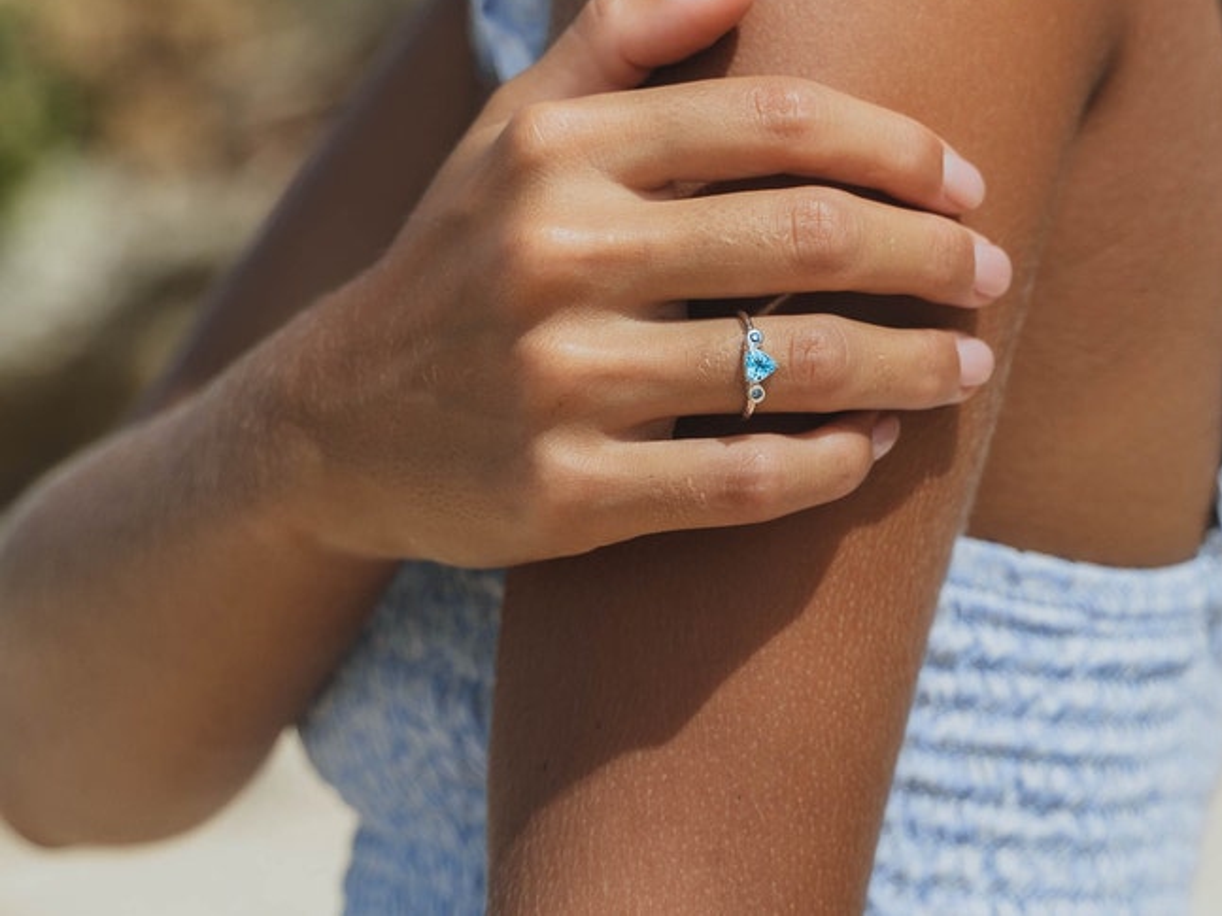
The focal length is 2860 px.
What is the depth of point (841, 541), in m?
0.510
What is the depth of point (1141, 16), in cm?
55.2
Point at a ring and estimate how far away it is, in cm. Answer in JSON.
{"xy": [754, 365], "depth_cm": 49.6}
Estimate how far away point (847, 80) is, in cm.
50.2
